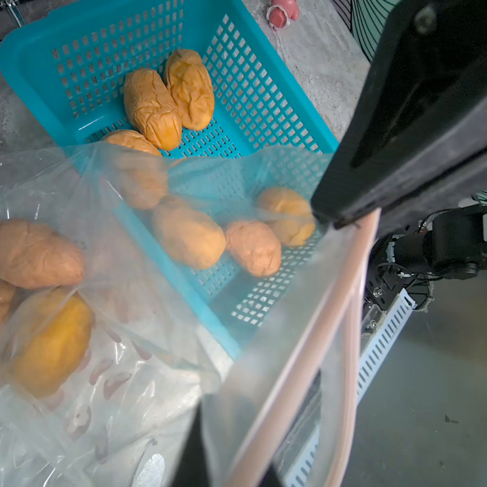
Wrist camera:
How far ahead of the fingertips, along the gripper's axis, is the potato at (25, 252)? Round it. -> 15 centimetres
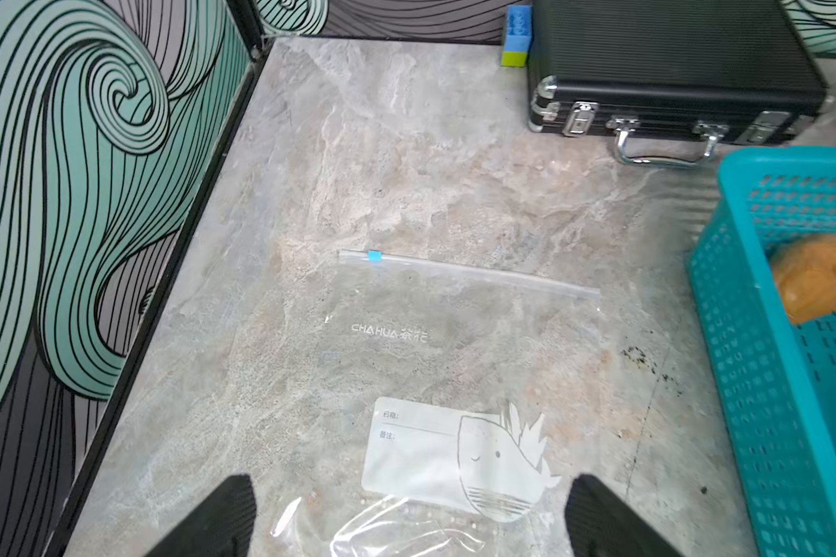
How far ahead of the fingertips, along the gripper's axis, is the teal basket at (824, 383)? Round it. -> 18 centimetres
